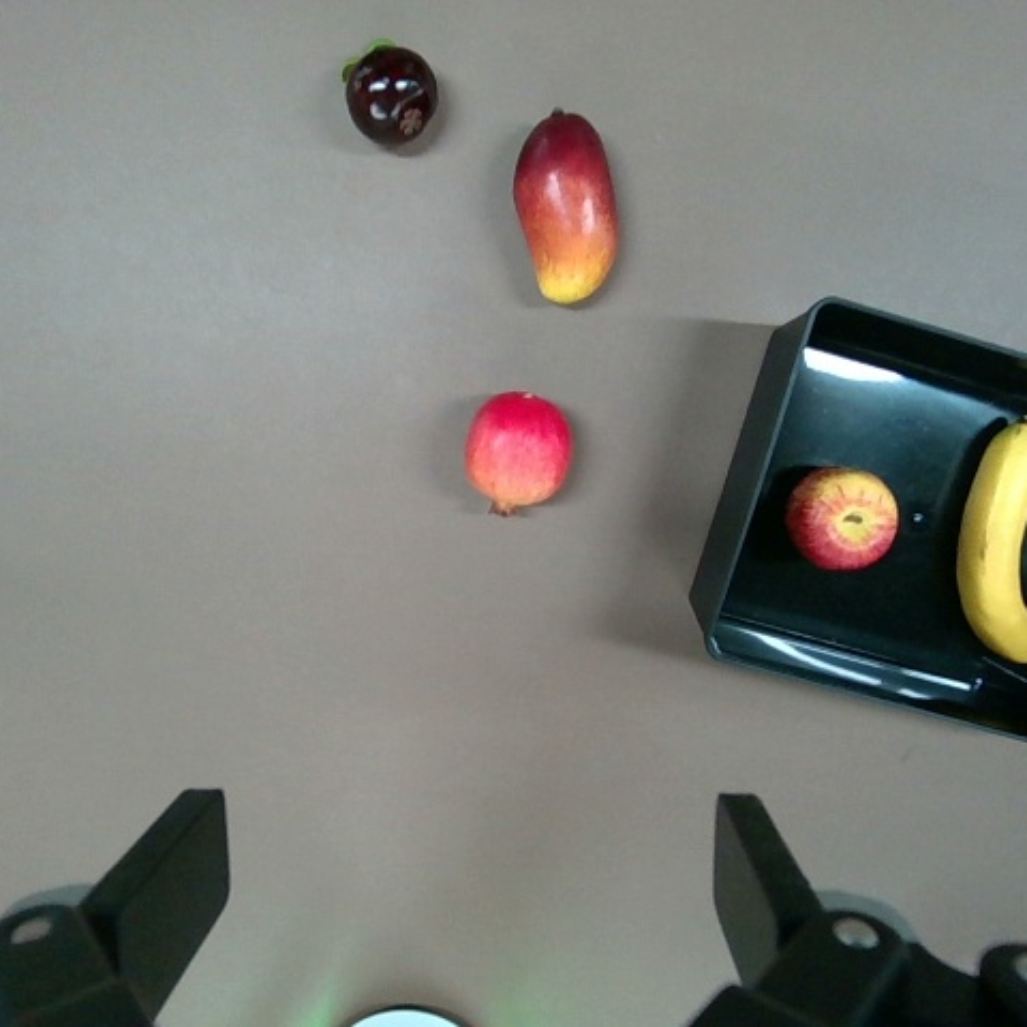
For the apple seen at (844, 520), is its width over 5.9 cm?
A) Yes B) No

A

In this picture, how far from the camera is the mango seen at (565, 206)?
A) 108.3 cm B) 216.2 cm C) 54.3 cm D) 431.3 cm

C

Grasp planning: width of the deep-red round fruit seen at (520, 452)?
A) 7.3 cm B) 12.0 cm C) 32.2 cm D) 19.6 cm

A

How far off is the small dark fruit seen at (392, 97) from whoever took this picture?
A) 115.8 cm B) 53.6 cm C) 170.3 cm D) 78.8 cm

B

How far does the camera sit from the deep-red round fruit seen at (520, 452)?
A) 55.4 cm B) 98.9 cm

A

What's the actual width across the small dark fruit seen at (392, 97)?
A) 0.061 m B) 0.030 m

A

